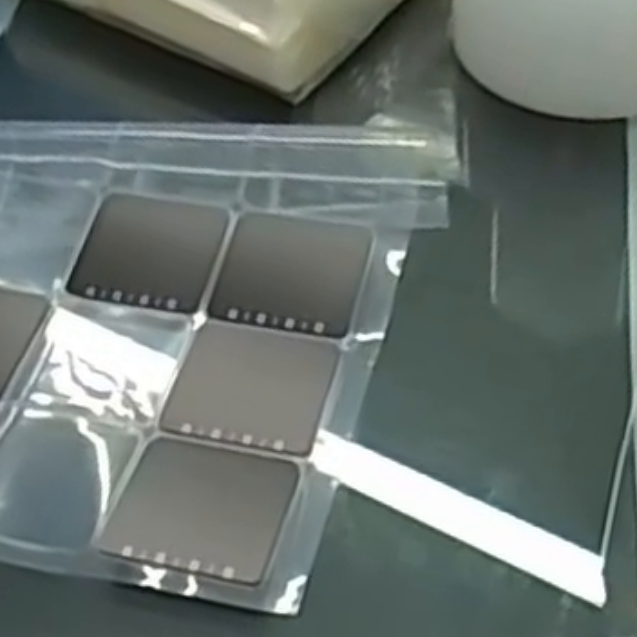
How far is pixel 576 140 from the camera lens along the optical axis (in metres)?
0.555

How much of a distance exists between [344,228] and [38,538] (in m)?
0.165

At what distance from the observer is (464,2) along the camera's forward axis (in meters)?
0.526

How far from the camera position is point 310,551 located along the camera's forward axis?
38.4cm

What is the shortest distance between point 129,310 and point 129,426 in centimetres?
5.5

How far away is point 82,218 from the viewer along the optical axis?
0.492m

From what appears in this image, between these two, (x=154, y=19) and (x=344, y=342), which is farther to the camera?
(x=154, y=19)

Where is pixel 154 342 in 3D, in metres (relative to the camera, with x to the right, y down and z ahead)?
(-0.062, 0.009, 0.446)

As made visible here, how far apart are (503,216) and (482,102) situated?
0.092 meters

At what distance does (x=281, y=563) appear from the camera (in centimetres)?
38.0

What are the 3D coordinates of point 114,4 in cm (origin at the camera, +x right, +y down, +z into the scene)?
(-9.6, -14.8, 54.9)

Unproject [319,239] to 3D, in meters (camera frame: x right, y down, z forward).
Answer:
(0.000, -0.031, 0.465)

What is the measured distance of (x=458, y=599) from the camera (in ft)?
1.238

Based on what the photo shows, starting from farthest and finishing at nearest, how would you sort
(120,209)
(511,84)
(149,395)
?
(511,84) → (120,209) → (149,395)

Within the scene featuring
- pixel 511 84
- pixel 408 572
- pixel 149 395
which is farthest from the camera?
pixel 511 84

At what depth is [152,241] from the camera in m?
0.474

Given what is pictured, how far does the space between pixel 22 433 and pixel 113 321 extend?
0.056 meters

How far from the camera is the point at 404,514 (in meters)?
0.391

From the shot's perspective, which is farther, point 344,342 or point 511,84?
point 511,84

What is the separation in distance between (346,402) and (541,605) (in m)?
0.101

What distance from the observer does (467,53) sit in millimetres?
540

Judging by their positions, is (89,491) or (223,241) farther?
(223,241)

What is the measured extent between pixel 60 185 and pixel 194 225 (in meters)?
0.067
